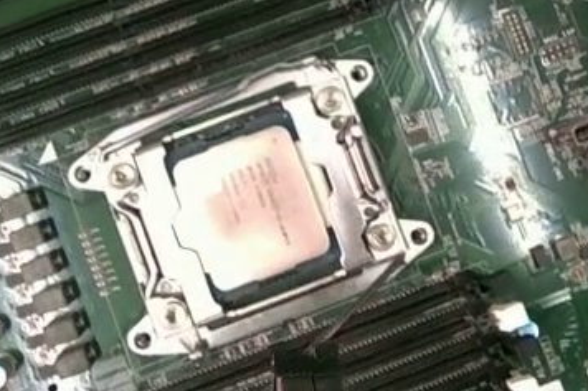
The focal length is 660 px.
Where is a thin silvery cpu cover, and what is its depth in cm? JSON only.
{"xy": [250, 91], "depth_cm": 20.9}
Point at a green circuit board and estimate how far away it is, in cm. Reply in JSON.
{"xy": [539, 149], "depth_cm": 21.5}
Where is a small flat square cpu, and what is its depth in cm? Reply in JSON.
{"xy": [245, 208], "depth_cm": 20.2}
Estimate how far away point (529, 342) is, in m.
0.19
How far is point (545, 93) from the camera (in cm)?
21.6
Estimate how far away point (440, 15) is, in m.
0.22
